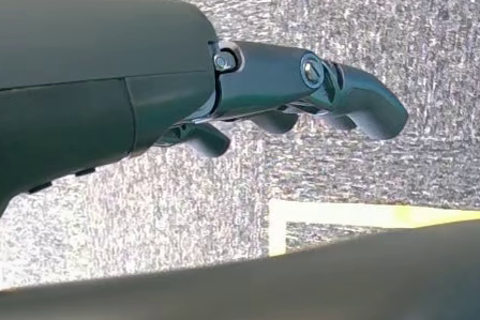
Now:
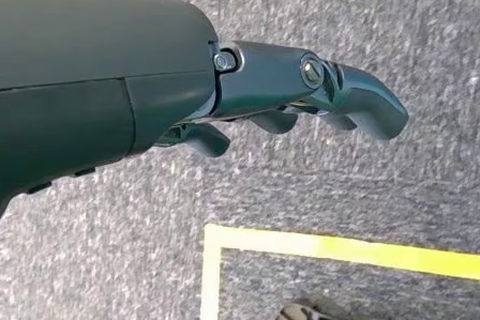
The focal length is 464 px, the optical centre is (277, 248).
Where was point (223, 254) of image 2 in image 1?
[289, 229]
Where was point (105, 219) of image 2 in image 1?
[170, 200]
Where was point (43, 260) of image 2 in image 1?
[115, 243]
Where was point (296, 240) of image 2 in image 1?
[365, 210]
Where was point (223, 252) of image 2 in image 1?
[289, 226]
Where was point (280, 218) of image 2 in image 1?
[346, 189]
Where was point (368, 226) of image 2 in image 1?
[443, 191]
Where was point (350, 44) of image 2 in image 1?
out of view
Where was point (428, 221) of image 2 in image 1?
out of view
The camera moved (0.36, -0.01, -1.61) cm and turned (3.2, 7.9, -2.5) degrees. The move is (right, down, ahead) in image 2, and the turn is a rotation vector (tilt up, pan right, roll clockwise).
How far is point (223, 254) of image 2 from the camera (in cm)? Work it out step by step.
Match in image 1: (289, 229)
Lens distortion: small
Without the rotation = (289, 229) rotated by (-3.2, -7.9, 2.5) degrees = (225, 254)
Disparity in x = 225 - 223 = 2 px, too small to triangulate
Depth by eye ≈ 47.8 cm
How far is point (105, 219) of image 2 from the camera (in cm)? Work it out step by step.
Match in image 1: (170, 200)
Lens distortion: small
Without the rotation = (170, 200) rotated by (-3.2, -7.9, 2.5) degrees = (102, 218)
Disparity in x = 102 - 105 = -3 px, too small to triangulate
Depth by eye ≈ 53.3 cm
